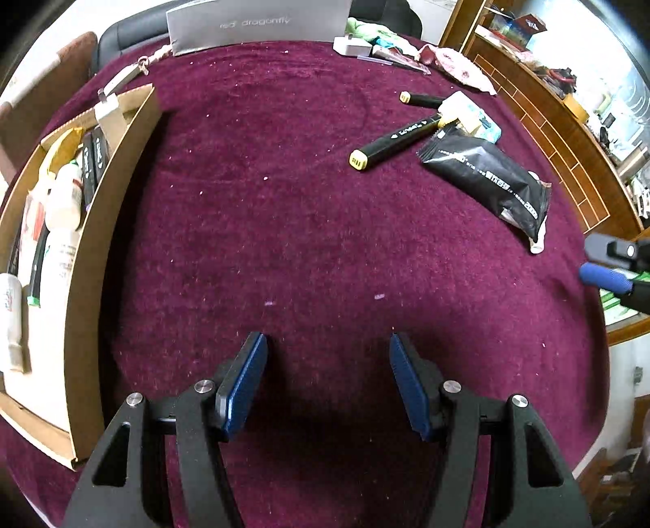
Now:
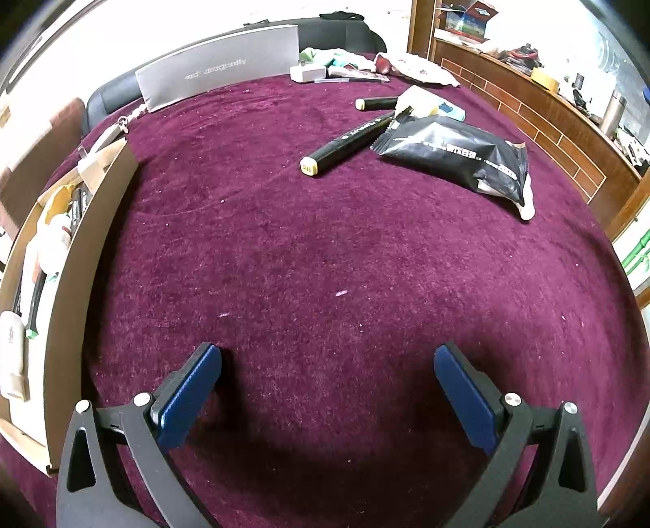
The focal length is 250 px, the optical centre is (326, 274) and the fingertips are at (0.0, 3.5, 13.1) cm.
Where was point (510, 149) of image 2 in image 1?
[538, 187]
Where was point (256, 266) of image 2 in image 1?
[302, 257]
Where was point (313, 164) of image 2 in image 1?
[364, 160]
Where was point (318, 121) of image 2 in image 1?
[362, 105]
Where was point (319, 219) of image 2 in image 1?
[363, 218]
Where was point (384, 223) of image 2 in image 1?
[420, 234]
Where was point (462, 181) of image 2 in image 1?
[489, 205]
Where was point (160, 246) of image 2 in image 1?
[194, 217]
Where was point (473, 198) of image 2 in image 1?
[494, 222]
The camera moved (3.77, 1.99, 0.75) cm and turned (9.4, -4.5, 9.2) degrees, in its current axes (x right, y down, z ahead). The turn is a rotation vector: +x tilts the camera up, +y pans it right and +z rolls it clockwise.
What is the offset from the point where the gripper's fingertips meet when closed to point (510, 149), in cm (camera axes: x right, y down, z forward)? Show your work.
In image 1: (538, 187)
Lens distortion: too large to triangulate
Depth ≈ 13.8 cm
Right of the camera ≈ 14.6 cm
Down from the camera ≈ -9.9 cm
From the fingertips = (right, down, depth) - fingertips = (14.6, -9.9, 13.8) - (0.0, 3.5, 13.1) = (14.6, -13.4, 0.7) cm
Would the fingertips close on that exact spot? no
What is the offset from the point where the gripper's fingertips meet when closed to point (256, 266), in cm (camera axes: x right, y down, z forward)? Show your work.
In image 1: (302, 257)
Lens distortion: small
With the camera's turn undone = (302, 257) rotated by (-9.4, 4.5, -9.2) degrees = (323, 300)
Disparity in x = 323 - 256 = 67 px
Pixels from centre = 323 - 326 = -3 px
Depth = (focal length · move right - pixels from centre · move ahead) / disparity = (250 · 3.77 - (-3) · 0.75) / 67 = (942.5 - (-2.25)) / 67 = 944.75 / 67 = 14.1 cm
Right of the camera ≈ -4.1 cm
Down from the camera ≈ -0.5 cm
From the fingertips = (right, down, depth) - fingertips = (-4.1, -0.5, 14.1) - (0.0, 3.5, 13.1) = (-4.1, -4.0, 1.0) cm
Would the fingertips close on that exact spot? no
